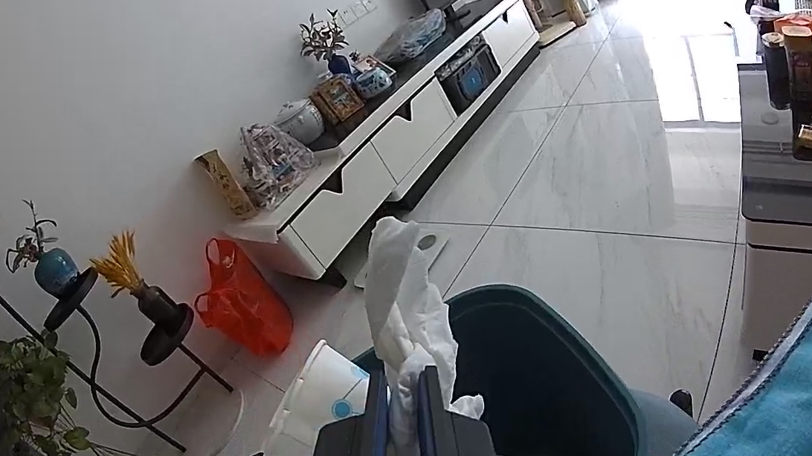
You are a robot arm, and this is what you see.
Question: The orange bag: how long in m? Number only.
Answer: 0.380

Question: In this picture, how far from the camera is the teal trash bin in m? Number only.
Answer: 0.293

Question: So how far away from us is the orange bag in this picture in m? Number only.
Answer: 1.425

